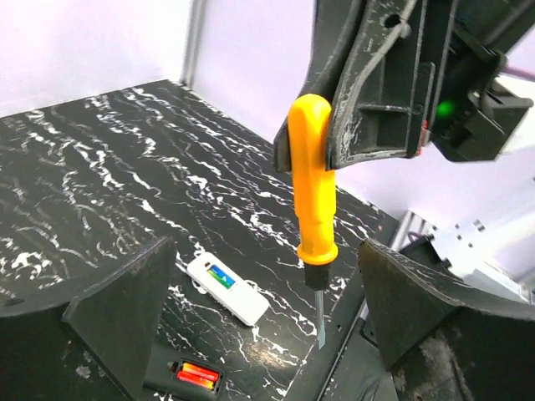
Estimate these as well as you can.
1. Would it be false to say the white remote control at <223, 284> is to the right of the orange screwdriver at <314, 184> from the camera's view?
yes
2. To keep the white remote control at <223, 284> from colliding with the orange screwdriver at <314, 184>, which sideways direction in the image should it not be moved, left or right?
right
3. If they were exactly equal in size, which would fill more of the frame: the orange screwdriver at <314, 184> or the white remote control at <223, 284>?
the orange screwdriver
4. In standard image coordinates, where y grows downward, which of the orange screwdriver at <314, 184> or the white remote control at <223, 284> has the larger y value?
the white remote control
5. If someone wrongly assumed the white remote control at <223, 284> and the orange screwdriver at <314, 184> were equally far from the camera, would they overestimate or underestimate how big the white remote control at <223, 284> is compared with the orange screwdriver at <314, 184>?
underestimate
